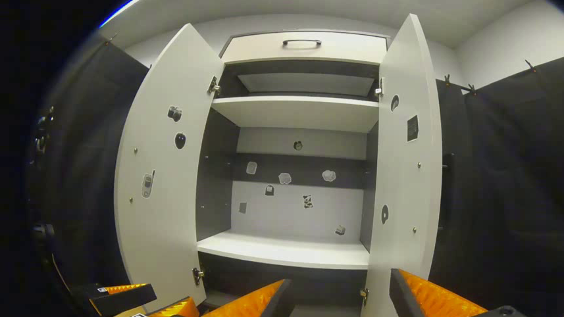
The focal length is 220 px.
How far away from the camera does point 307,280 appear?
0.616 meters

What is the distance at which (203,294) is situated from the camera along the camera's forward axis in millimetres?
465

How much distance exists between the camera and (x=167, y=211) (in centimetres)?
40.4

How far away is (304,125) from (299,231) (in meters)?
0.445

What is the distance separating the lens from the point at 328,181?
74.9 cm

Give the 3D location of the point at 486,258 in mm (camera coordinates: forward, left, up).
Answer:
(569, -1043, -573)

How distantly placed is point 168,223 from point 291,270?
0.488m

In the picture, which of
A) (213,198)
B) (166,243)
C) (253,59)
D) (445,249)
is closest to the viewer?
(166,243)

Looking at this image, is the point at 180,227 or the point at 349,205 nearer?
the point at 180,227

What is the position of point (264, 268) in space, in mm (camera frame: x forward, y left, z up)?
(685, 90, -456)

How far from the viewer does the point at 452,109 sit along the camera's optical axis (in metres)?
0.948

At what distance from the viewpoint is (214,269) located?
0.581 meters

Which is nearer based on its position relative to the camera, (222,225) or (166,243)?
(166,243)

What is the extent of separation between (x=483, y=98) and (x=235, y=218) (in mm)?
1646

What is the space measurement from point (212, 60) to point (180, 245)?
55.1 centimetres

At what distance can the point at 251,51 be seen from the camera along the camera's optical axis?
1.969 feet

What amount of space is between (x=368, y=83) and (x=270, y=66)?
34.3cm

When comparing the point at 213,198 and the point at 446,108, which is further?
the point at 446,108

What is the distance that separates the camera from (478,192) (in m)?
0.774

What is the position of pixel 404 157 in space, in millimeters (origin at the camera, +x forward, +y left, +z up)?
(301, -198, 7)

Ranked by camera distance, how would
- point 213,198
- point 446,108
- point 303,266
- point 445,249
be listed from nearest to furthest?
1. point 303,266
2. point 213,198
3. point 445,249
4. point 446,108

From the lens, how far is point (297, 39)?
0.591 metres

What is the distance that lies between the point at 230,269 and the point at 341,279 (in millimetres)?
419
